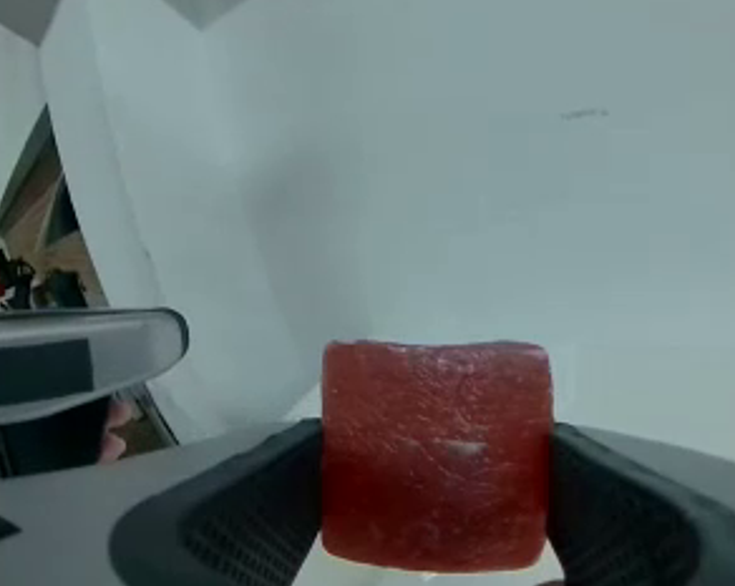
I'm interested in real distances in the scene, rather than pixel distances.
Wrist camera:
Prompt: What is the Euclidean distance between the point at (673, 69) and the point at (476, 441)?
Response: 0.371 m

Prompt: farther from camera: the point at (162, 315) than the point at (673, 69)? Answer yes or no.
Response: no

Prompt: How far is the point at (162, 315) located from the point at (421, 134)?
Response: 0.360 m

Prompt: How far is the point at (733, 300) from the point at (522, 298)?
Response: 0.244 m

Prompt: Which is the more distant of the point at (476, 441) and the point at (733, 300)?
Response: the point at (733, 300)

